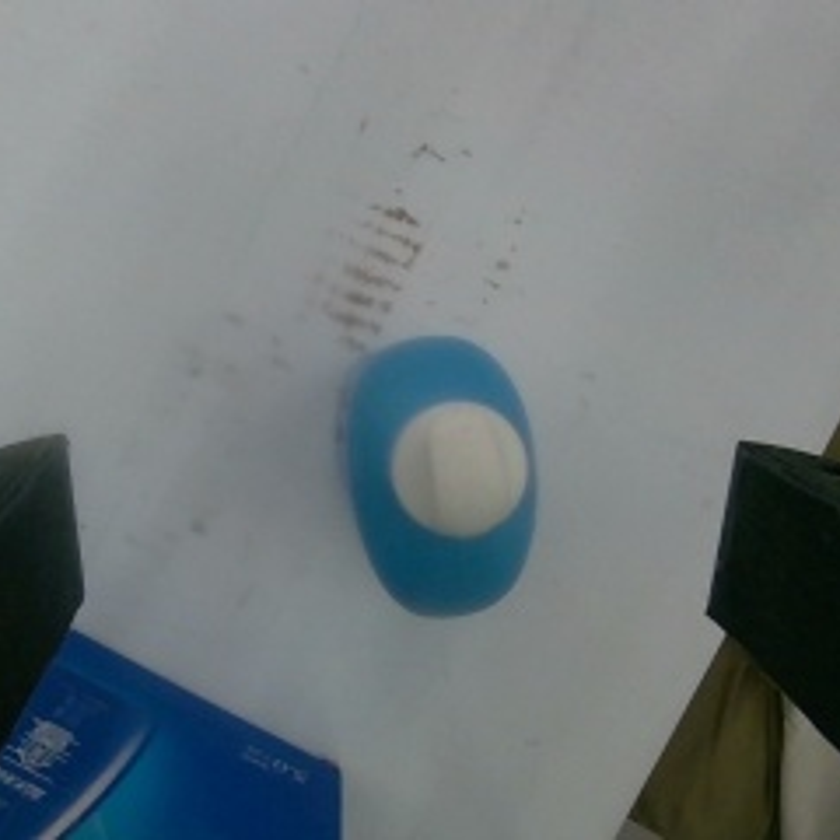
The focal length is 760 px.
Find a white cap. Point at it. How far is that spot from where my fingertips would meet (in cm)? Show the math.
Where the fingertips would meet: at (384, 471), depth ≈ 11.4 cm
White cap: at (460, 463), depth ≈ 17.6 cm
Ahead = object depth - fingertip depth = 17.6 - 11.4 = 6.2 cm
Right of the fingertips ≈ 2.3 cm
Down from the fingertips ≈ 0.2 cm
Total distance = √(ahead² + right² + down²) = √(6.2² + 2.3² + 0.2²) = 6.6 cm
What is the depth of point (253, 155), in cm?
36.8
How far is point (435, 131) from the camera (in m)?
0.367
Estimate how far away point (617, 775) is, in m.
0.378
